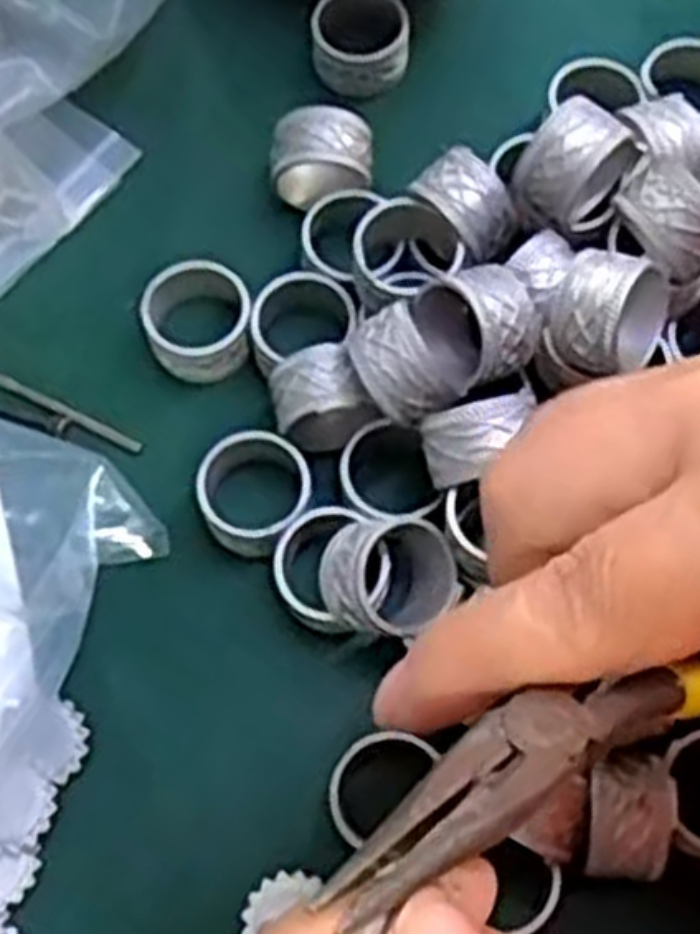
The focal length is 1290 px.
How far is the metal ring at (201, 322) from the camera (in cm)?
33.8
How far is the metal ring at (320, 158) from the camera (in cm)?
34.9
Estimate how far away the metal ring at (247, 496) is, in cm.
32.0
